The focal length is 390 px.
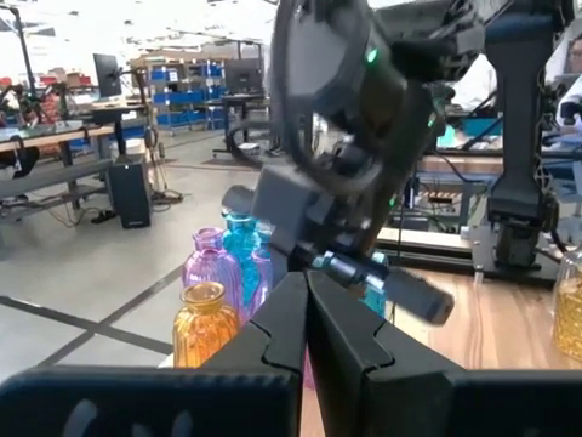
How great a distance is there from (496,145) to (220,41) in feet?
15.159

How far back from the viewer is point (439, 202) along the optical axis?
3014 mm

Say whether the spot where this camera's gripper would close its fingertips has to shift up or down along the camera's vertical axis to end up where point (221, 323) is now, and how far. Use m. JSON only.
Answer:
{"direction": "down", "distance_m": 0.064}

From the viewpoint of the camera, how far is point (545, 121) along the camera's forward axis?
20.33 inches

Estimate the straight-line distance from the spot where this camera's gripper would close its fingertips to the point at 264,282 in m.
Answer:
0.280

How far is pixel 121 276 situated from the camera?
8.597ft

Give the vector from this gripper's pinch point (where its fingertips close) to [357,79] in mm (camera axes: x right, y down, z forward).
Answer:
(30, -94, 103)

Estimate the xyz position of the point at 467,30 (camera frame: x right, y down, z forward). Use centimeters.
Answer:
(11.3, -12.1, 25.7)

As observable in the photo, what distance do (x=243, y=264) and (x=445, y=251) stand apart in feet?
1.447

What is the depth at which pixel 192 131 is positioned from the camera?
6.048 meters

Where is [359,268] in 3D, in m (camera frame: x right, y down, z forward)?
(0.044, 0.033, 0.258)

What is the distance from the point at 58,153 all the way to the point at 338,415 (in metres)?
4.611

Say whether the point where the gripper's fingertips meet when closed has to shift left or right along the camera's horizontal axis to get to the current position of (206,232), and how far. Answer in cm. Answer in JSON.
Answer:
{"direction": "left", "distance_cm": 9.2}

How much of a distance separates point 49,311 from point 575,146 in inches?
107.46

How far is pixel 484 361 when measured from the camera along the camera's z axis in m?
0.459

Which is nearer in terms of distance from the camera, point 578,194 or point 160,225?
point 578,194

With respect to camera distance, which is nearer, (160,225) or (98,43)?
(160,225)

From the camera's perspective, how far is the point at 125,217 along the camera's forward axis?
3.567m

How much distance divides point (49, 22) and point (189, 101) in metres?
1.956

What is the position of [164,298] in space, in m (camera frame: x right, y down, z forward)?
(-0.764, 0.478, 2.322)

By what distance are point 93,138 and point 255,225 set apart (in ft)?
13.048

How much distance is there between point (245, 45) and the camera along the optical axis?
5547 mm

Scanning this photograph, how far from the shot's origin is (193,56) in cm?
545.1

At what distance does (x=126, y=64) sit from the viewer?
17.014 ft

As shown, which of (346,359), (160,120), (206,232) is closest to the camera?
(346,359)

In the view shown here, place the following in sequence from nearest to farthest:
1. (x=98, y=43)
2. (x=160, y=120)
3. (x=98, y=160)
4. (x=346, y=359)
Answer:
1. (x=346, y=359)
2. (x=98, y=160)
3. (x=98, y=43)
4. (x=160, y=120)
